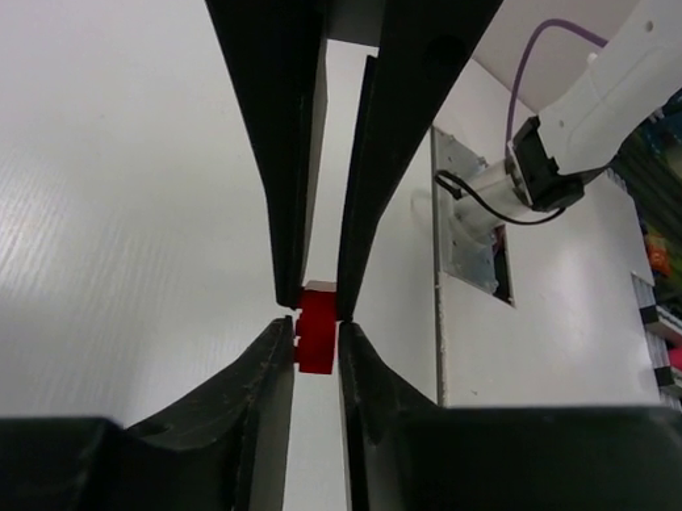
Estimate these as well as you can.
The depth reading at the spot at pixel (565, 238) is 0.785 m.
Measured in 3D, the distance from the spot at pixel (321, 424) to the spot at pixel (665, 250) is 4.149 m.
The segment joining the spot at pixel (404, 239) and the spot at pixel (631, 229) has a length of 0.693 m.
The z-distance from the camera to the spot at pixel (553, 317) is 0.668 m.
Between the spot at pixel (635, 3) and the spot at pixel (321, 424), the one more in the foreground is the spot at pixel (321, 424).
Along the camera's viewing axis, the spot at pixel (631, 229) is 1.004 m out.
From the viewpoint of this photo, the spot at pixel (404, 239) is 0.529 m away.
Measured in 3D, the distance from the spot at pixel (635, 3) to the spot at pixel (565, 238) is 0.331 m.
